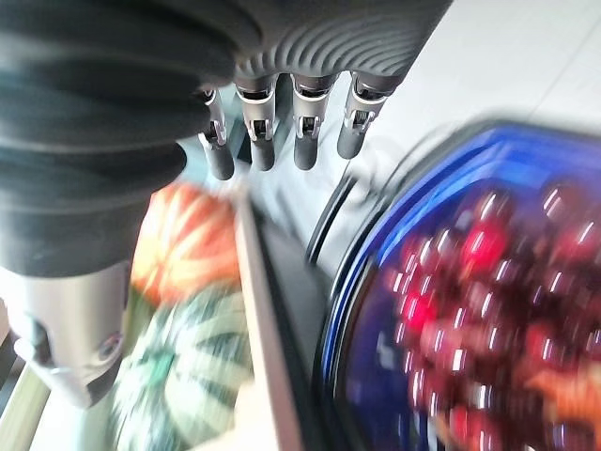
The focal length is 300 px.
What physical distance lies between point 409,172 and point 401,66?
0.738 ft

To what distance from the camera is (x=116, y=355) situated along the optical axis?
7.3 cm

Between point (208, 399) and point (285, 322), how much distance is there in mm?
123

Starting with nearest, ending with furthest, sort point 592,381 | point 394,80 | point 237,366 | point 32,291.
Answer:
point 32,291 < point 394,80 < point 592,381 < point 237,366

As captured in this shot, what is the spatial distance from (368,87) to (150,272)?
0.455 meters

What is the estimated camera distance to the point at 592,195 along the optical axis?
0.164 meters

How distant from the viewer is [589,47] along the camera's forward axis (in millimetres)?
484

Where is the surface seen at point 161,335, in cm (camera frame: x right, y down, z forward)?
(-15.2, 12.2, 37.0)

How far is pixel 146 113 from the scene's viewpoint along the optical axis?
0.047 m

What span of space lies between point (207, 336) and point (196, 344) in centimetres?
1.3

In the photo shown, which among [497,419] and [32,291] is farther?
[497,419]

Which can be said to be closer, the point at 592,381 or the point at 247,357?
the point at 592,381

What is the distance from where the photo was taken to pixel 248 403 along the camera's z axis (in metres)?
0.256

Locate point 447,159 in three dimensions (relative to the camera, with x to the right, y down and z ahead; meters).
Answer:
(0.139, -0.067, 0.254)

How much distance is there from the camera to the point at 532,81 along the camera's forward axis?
0.557 meters

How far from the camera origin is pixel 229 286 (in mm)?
404

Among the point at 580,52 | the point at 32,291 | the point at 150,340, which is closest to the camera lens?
the point at 32,291

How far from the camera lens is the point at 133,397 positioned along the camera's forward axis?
13.08 inches

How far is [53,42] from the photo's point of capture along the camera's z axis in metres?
0.035

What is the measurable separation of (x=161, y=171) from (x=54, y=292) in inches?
1.13

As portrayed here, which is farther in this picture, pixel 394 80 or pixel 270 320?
pixel 270 320

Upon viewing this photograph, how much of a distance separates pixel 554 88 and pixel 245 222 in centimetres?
59.1

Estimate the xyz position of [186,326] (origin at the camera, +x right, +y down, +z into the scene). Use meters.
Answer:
(-0.115, 0.104, 0.350)
